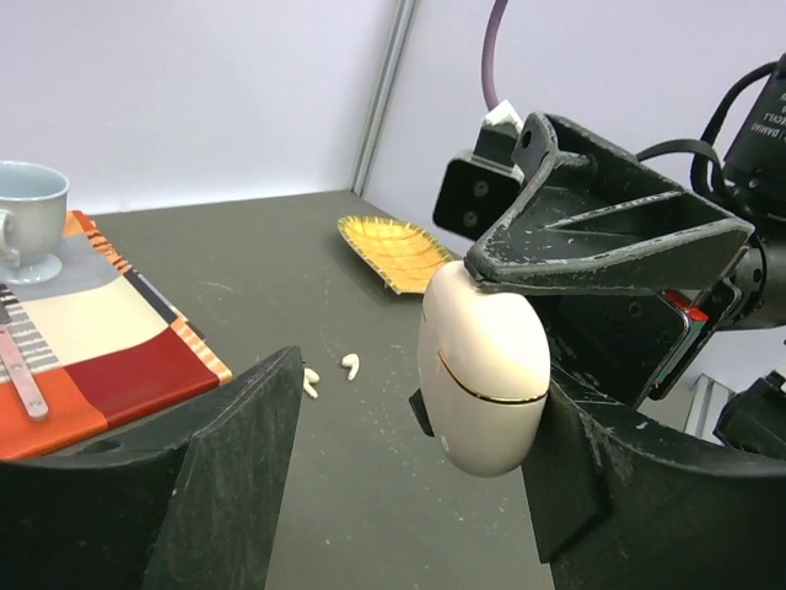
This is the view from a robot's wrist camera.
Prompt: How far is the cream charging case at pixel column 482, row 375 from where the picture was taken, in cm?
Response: Looks like 10.3 centimeters.

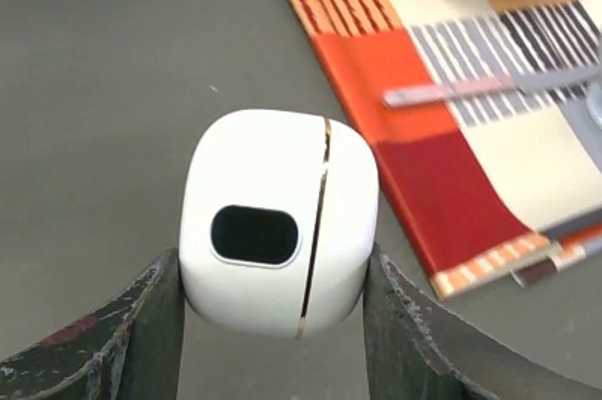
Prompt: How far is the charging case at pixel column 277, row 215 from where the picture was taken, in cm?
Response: Looks like 12.7 centimeters.

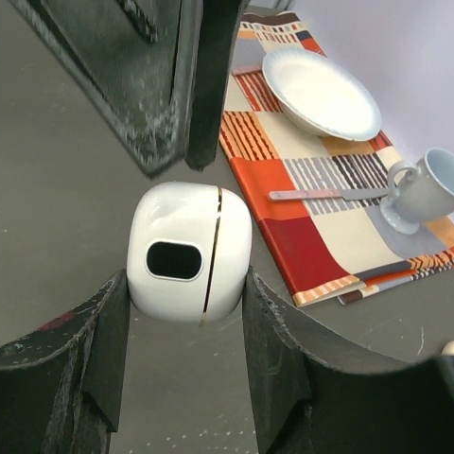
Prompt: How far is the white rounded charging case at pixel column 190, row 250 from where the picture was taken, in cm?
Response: Looks like 12.7 centimeters.

